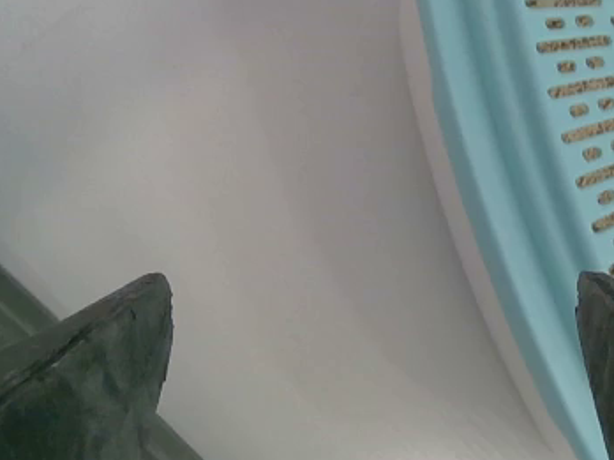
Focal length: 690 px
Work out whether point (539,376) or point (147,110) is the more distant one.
Point (147,110)
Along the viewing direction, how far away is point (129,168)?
About 0.277 metres
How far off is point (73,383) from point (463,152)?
About 0.141 metres
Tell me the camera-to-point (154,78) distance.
About 0.282 metres
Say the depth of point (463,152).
About 0.211 metres
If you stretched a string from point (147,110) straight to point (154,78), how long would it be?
About 0.013 metres
